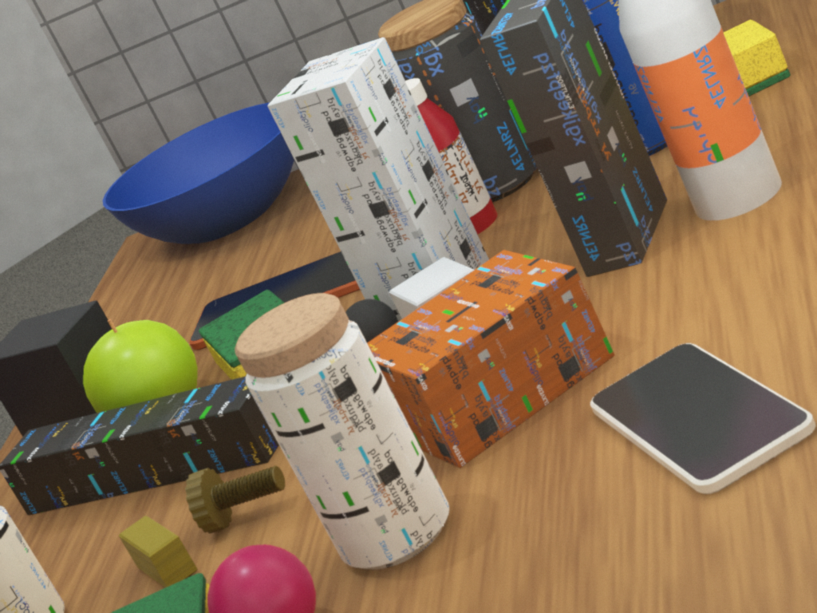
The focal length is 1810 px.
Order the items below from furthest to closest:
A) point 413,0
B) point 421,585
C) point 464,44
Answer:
point 413,0 → point 464,44 → point 421,585

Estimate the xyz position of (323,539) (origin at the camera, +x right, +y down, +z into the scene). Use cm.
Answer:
(-4.9, 13.4, 103.7)

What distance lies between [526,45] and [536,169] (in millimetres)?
300

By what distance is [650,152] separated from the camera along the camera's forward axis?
1334 mm

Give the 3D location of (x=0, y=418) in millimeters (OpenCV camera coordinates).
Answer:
(-789, 217, 3493)

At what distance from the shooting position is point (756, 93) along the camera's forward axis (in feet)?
4.44

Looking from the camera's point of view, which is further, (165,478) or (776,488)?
(165,478)

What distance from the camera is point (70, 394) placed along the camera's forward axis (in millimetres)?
1328

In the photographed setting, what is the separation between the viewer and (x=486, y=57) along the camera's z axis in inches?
53.75

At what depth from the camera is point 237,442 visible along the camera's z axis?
1.16 m

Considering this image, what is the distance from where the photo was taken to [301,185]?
64.78 inches

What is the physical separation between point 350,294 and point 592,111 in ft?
0.91

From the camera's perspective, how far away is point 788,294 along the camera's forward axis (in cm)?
105.3

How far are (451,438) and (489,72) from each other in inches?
16.49

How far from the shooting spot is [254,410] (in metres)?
1.16

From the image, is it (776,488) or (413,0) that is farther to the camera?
(413,0)

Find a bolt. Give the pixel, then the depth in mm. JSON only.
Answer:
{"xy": [222, 496], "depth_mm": 1090}

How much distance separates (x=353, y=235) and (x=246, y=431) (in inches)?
6.44
